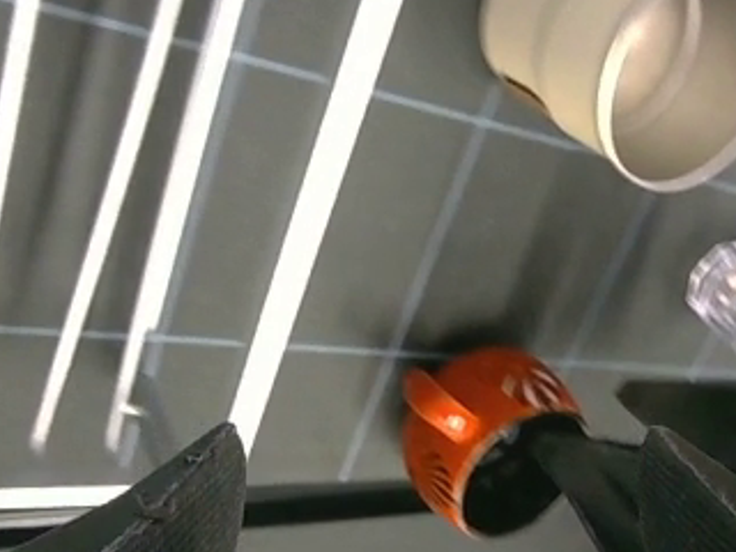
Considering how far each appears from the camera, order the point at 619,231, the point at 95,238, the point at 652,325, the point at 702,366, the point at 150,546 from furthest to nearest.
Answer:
the point at 702,366
the point at 652,325
the point at 619,231
the point at 95,238
the point at 150,546

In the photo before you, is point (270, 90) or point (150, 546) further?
point (270, 90)

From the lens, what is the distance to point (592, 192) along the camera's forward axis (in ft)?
1.333

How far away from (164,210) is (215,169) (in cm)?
2.2

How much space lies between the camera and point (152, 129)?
306mm

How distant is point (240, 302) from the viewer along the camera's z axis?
0.352 meters

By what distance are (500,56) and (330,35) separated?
0.208 feet

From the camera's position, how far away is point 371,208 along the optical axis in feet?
1.175

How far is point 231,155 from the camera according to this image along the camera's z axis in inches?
12.68

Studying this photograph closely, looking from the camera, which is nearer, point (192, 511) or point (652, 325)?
point (192, 511)

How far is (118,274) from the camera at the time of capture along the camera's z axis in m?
0.325

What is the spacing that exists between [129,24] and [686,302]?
321mm

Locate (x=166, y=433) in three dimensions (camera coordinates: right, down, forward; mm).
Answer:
(-78, 62, 358)

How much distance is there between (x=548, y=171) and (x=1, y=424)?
0.779 ft

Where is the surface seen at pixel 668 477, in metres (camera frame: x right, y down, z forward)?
(0.041, 0.027, 0.118)

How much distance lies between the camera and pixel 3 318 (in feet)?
1.031

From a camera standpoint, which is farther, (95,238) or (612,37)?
(95,238)

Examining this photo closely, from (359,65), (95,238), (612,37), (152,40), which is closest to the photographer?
(359,65)

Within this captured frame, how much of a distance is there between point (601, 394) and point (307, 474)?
0.171 metres

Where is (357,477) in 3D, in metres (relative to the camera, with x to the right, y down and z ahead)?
(-0.005, 0.096, 0.428)

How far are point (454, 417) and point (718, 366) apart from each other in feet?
0.781

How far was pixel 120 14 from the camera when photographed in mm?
285

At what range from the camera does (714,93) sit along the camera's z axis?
320mm
